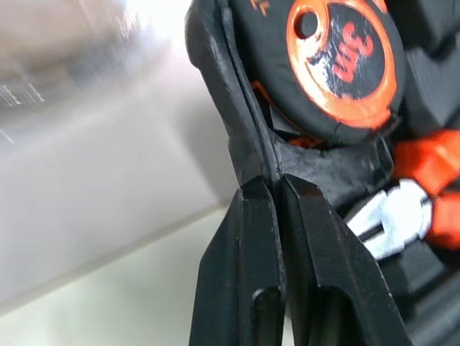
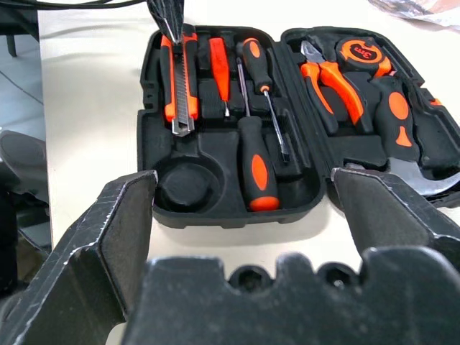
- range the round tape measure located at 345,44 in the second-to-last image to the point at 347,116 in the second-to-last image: 1 in
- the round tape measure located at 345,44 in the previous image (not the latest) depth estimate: 4 in
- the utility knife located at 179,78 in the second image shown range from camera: 11 in
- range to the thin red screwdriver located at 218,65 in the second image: 12 in
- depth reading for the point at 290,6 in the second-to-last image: 4 in
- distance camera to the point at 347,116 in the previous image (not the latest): 4 in
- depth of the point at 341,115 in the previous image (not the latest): 4 in
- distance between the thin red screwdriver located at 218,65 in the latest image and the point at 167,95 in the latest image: 3 in
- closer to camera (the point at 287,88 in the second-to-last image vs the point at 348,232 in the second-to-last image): the point at 348,232 in the second-to-last image
